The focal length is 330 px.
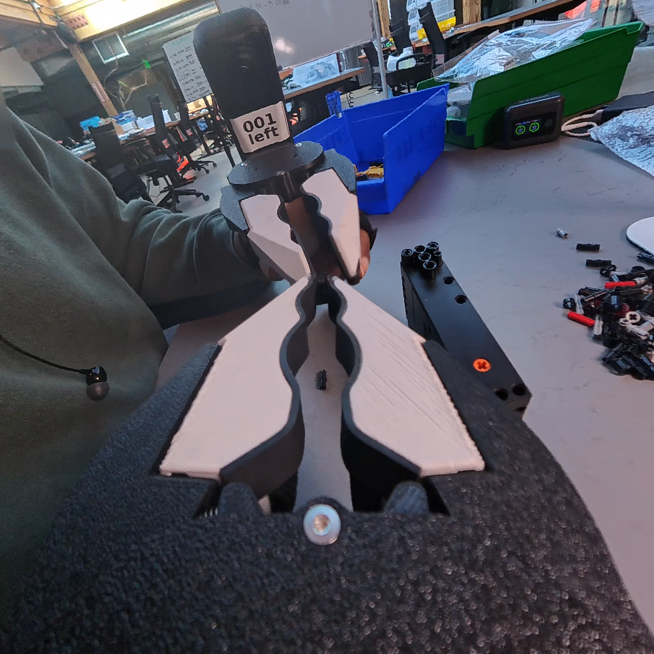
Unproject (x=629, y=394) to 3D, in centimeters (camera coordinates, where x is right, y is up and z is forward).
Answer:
(16.6, -3.6, 18.4)

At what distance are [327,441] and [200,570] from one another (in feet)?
0.560

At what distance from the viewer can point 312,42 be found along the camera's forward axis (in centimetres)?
201.9

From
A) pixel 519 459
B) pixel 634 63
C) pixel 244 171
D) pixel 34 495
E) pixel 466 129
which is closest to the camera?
pixel 519 459

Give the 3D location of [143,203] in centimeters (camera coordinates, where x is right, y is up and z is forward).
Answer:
(-22.4, 15.2, 39.8)

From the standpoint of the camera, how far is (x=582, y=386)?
0.639 feet

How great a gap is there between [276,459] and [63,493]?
0.207 meters

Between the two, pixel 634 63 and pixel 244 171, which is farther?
pixel 634 63

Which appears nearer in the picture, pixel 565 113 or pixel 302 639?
pixel 302 639

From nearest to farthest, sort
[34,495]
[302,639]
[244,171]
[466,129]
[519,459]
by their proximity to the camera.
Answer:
[302,639], [519,459], [34,495], [244,171], [466,129]

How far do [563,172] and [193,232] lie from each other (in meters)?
0.455

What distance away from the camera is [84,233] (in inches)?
12.44

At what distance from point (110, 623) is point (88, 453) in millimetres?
227

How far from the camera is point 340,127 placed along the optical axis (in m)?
0.639

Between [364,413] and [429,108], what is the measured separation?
21.75 inches

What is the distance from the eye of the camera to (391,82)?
87.74 inches

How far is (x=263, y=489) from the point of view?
73 millimetres

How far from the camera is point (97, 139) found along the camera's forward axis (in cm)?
283.0

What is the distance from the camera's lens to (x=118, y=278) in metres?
0.330

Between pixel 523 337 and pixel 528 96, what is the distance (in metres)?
0.510

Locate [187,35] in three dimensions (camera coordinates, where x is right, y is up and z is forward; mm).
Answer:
(-827, 1741, 1887)

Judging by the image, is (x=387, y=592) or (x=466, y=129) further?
(x=466, y=129)

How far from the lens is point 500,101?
0.511 meters
